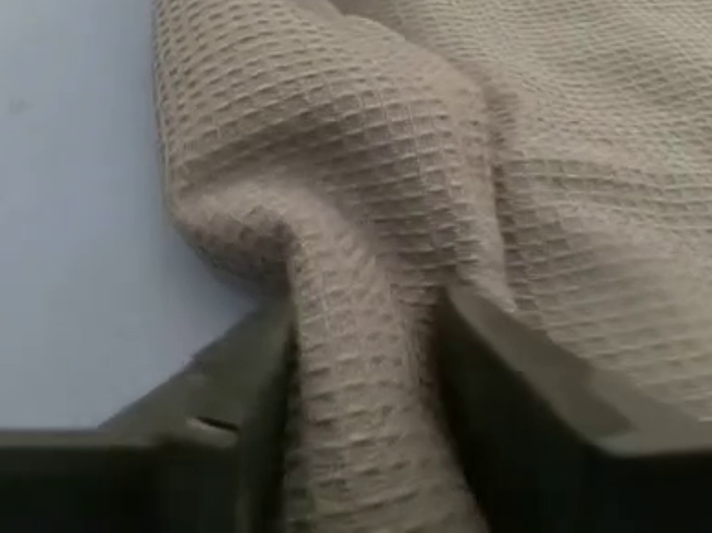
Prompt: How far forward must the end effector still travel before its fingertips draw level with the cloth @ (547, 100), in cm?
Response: Roughly 4.5cm

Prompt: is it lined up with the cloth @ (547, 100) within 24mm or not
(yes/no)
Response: No

